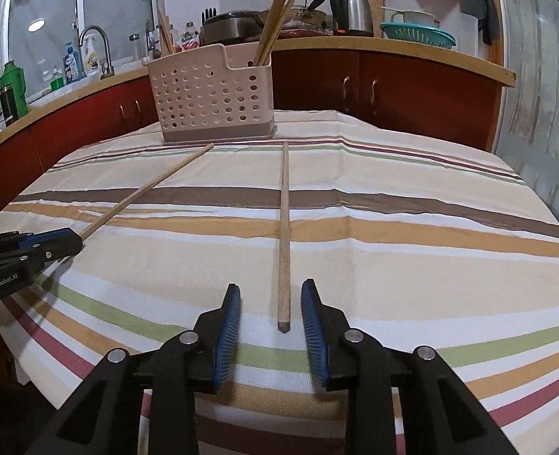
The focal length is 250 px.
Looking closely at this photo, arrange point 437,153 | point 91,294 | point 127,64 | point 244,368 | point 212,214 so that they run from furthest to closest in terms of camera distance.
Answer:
1. point 127,64
2. point 437,153
3. point 212,214
4. point 91,294
5. point 244,368

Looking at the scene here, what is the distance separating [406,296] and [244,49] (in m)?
0.38

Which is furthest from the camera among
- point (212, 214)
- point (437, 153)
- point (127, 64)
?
point (127, 64)

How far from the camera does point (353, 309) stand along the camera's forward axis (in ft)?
0.40

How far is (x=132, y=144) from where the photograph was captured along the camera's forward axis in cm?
40.7

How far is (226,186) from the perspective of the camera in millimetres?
232

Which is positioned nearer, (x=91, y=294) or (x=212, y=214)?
(x=91, y=294)

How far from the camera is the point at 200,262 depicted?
15.5 centimetres

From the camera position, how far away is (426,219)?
175 mm

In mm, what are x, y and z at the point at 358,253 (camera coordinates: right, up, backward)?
(52, -17, -153)

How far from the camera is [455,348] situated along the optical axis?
9.4 centimetres

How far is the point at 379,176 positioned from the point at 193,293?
205 millimetres

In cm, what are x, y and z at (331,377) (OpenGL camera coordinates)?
(1.7, -4.6, -6.5)

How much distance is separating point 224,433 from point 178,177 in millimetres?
252

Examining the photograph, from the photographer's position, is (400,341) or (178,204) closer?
(400,341)

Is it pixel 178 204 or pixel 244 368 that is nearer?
pixel 244 368

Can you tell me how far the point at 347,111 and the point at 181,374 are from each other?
73.2 cm

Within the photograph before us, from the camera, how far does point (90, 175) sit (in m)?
0.31

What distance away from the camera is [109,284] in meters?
0.14

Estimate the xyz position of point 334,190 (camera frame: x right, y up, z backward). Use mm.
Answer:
(49, 33, -213)

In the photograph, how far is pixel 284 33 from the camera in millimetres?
728

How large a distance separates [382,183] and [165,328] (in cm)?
21.7

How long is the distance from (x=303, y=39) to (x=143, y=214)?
2.284ft
